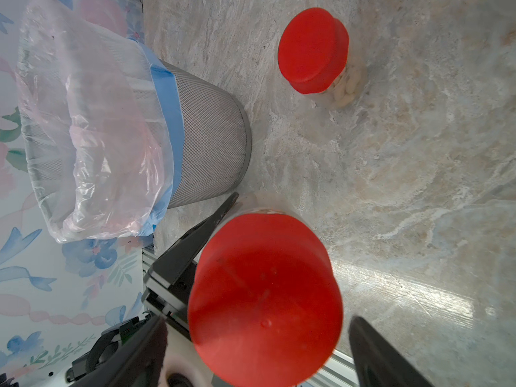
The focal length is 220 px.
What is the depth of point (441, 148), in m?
0.27
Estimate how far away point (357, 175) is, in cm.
33.2
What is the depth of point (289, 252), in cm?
8.8
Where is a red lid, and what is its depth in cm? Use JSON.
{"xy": [264, 303], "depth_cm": 8.7}
